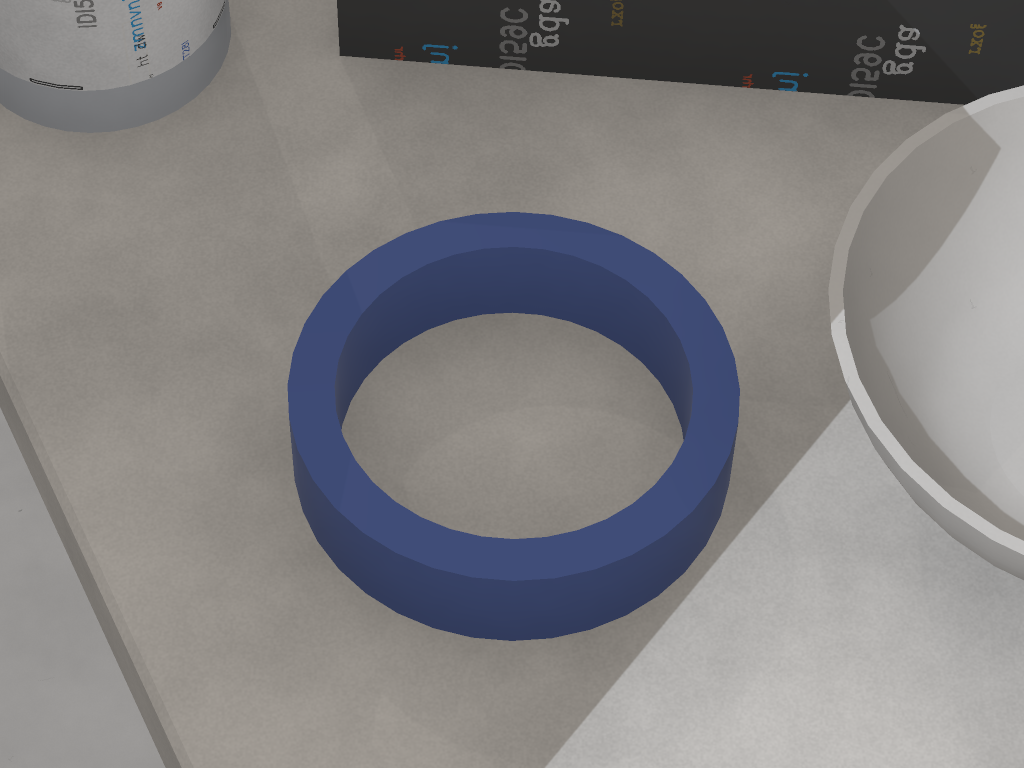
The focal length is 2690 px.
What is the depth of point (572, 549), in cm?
54.6
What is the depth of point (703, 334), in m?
0.579
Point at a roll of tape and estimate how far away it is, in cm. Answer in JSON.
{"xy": [523, 282], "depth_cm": 60.2}
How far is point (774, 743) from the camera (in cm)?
54.8
